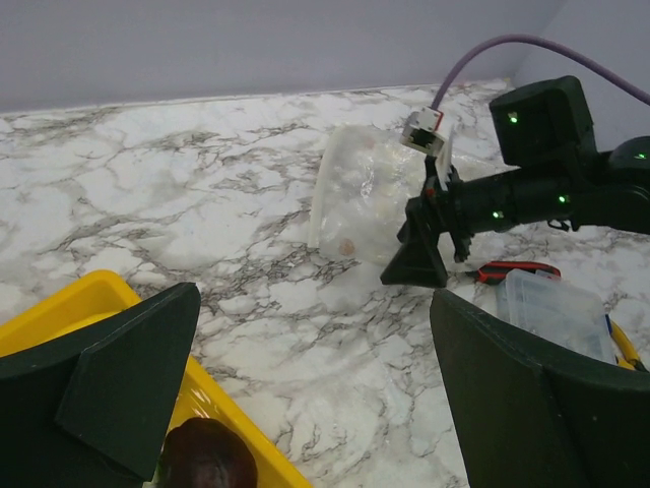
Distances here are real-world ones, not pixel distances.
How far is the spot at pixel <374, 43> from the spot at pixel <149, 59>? Roughly 356 millimeters
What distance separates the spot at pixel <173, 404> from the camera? Roughly 126 millimeters
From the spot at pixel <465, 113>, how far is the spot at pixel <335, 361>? Roughly 571 millimeters
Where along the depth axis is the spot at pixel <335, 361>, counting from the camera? Roughly 439 millimeters
